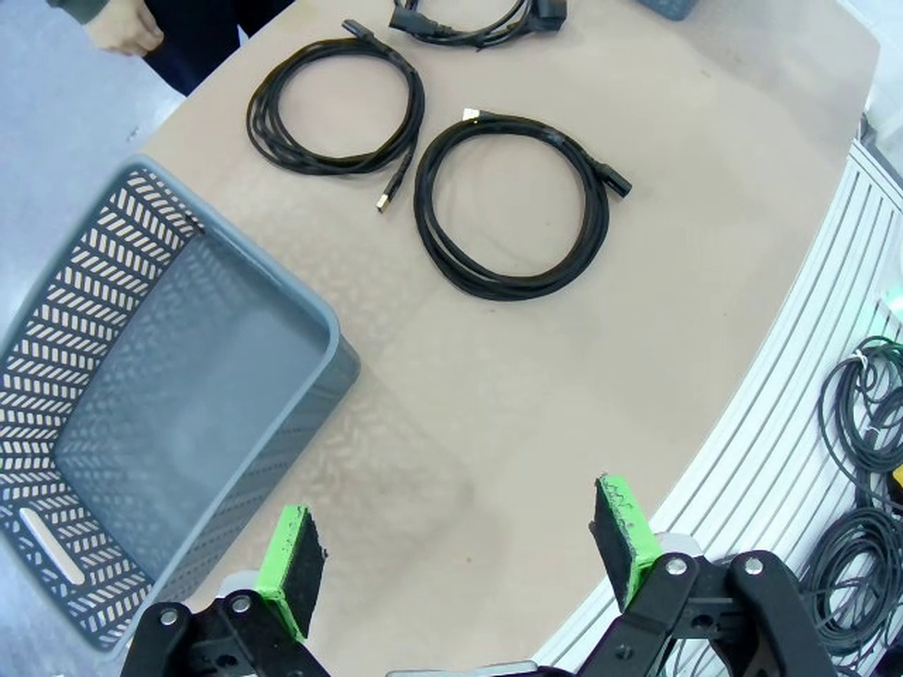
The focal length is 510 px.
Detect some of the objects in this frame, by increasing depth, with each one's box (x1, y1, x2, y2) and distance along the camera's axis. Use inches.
1. gray plastic basket: [0, 158, 360, 650]; 15.7 in
2. coiled black cable: [413, 110, 632, 302]; 15.9 in
3. coiled black cable: [246, 20, 426, 212]; 16.7 in
4. coiled black cable: [817, 336, 903, 506]; 20.9 in

